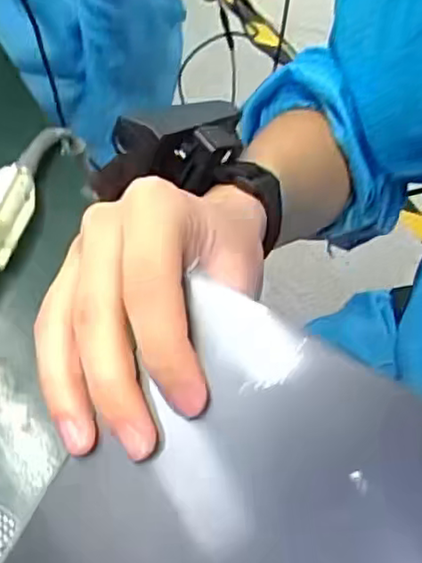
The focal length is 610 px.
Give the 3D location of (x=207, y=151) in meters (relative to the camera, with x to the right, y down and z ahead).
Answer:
(-0.003, -0.061, 0.321)

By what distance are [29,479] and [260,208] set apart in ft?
0.752

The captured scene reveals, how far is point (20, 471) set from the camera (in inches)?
15.16

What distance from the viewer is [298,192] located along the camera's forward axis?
426 mm

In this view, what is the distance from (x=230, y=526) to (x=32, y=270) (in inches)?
12.36

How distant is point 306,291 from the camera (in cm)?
70.7

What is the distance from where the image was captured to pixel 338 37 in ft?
1.317

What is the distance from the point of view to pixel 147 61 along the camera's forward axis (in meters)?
0.902

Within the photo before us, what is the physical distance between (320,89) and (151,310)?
247 mm

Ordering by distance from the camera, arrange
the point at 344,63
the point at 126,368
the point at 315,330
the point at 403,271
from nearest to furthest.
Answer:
the point at 126,368 < the point at 344,63 < the point at 315,330 < the point at 403,271

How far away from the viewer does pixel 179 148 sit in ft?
1.056

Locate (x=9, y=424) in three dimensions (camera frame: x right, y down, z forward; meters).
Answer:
(-0.141, 0.100, 0.405)

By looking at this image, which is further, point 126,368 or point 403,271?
point 403,271

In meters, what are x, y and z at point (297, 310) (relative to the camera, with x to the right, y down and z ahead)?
(0.096, 0.037, 0.713)

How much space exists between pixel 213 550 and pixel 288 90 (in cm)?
40.6

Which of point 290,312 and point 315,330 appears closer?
point 315,330

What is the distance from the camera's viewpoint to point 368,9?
14.63 inches

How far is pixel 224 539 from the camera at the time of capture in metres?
0.570

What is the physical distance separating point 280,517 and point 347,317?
208 millimetres

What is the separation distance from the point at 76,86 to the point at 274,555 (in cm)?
63.3

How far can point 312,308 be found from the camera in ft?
2.338

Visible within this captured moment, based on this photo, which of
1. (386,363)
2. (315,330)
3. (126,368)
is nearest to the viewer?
(126,368)

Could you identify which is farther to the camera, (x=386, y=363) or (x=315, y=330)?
(x=315, y=330)
